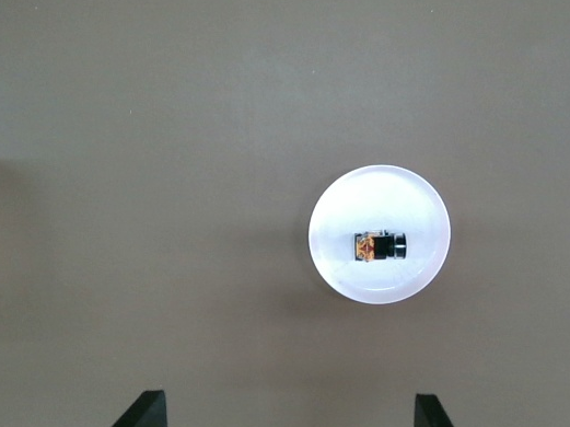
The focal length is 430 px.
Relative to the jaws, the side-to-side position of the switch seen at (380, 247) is 8.9 centimetres to the right.
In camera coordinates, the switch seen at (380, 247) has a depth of 54.9 centimetres.
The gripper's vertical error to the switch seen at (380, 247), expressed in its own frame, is 1.8 centimetres up.
